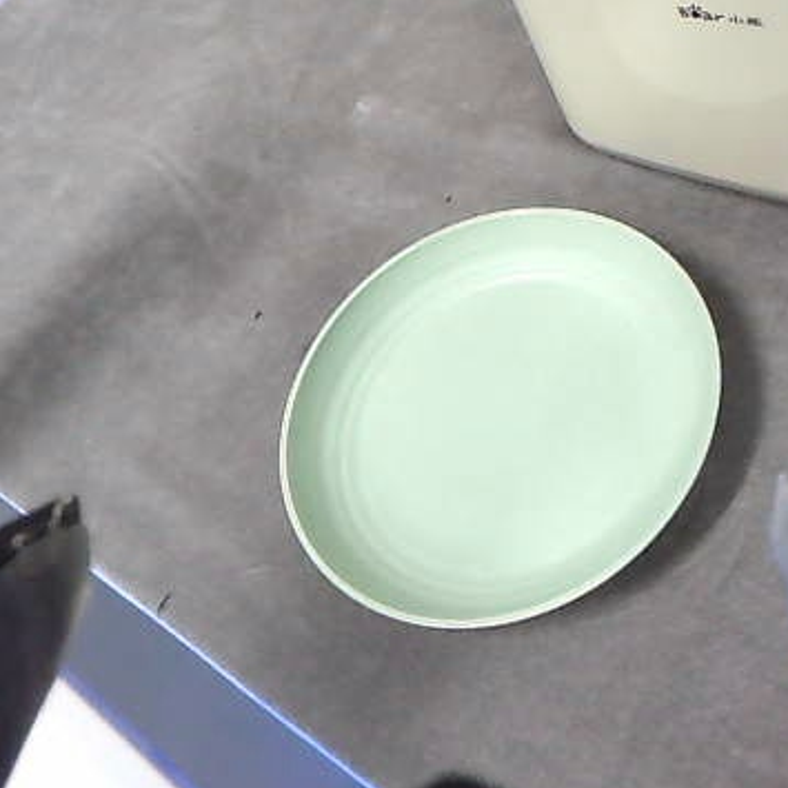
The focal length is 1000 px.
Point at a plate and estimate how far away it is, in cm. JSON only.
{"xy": [504, 400], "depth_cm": 44.0}
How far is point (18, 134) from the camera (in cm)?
73.9
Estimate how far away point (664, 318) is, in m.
0.414
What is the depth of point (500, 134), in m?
0.543
